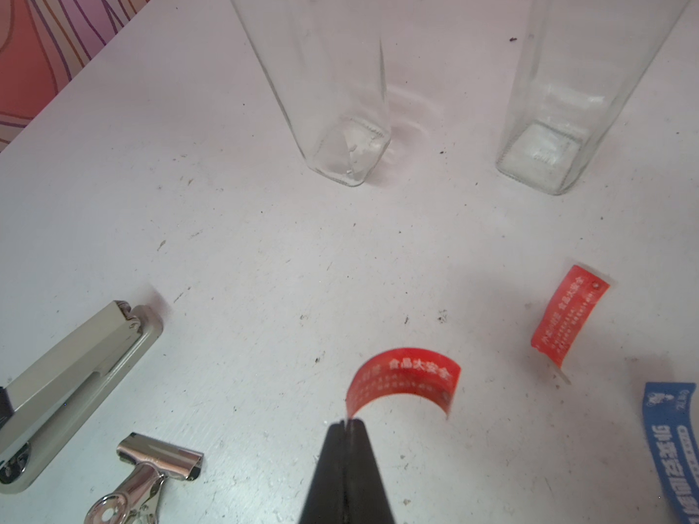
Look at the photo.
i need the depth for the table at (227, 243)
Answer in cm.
Approximately 28.7cm.

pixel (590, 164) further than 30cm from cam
No.

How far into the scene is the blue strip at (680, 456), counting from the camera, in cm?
The camera is 16.9cm from the blue strip at (680, 456).

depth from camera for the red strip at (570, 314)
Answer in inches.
Close to 8.0in.

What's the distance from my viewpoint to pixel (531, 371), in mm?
Approximately 198mm.

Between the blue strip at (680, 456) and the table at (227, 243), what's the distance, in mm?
Around 316mm, point to point.

